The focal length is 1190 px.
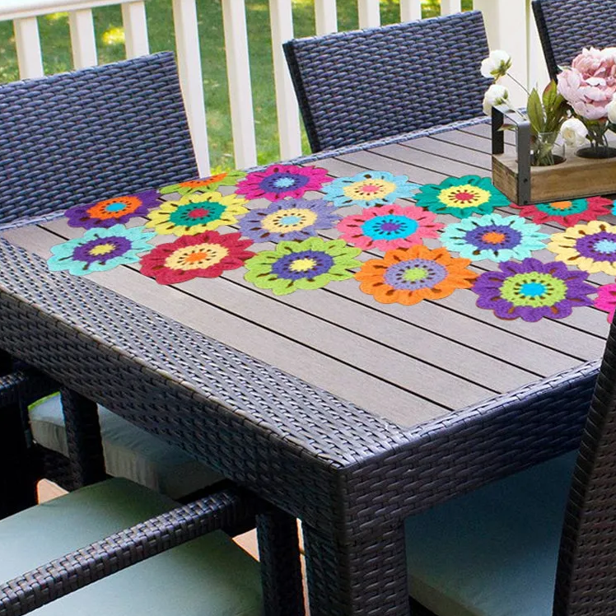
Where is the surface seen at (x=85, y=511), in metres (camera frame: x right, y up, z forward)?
(-0.35, -0.32, 1.89)

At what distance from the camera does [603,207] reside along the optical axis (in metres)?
2.22

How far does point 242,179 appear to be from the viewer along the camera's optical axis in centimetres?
257

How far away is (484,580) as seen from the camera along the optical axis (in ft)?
5.51

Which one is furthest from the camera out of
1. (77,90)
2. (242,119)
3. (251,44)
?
(251,44)

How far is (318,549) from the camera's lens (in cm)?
151

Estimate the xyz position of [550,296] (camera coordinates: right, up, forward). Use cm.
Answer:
(37, 2, 183)

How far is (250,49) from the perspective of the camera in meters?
11.1

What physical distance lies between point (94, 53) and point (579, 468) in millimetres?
2289

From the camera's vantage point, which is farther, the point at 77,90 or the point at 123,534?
the point at 77,90

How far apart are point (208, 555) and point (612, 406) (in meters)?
0.68

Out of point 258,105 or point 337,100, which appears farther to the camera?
point 258,105

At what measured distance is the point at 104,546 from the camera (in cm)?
152

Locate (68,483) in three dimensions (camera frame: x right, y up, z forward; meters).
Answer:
(-0.46, -0.34, 2.30)

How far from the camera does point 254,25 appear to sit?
40.1 feet

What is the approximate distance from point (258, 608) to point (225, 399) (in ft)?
1.02

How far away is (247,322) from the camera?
6.03ft

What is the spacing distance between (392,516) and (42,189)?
1403 millimetres

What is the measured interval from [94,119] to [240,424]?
129cm

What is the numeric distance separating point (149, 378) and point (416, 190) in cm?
89

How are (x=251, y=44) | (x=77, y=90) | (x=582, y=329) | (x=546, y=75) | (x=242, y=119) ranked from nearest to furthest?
(x=582, y=329), (x=77, y=90), (x=242, y=119), (x=546, y=75), (x=251, y=44)

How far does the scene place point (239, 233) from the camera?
222 cm

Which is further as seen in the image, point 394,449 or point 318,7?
point 318,7
